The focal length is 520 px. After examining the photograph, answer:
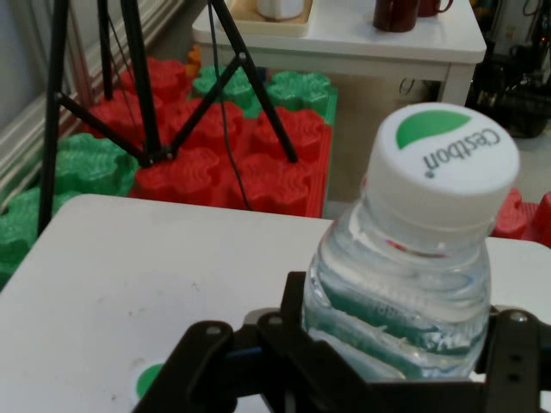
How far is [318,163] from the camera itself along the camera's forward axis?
0.88 m

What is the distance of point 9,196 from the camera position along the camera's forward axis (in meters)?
0.76

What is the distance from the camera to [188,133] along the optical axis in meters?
0.79

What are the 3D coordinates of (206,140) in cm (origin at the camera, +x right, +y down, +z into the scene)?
(-11.8, -11.3, 88.4)

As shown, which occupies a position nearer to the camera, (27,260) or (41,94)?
(27,260)

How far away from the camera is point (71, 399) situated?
46.1 cm

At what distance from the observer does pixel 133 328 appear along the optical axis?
519 millimetres

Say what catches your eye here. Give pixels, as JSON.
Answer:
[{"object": "bottle", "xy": [414, 285]}]

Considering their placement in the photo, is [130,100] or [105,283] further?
[130,100]

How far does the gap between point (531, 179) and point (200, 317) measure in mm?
1438

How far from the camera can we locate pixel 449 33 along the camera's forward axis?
3.604 ft

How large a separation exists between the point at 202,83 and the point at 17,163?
1.235 ft

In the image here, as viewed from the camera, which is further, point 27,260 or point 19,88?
point 19,88

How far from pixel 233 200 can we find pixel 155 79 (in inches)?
14.77

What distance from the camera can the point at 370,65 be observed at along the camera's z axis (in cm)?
108.2

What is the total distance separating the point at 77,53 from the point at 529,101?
1432 mm

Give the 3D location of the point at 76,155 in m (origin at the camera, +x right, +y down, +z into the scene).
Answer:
(-0.317, -0.082, 0.833)

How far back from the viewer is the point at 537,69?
1767mm
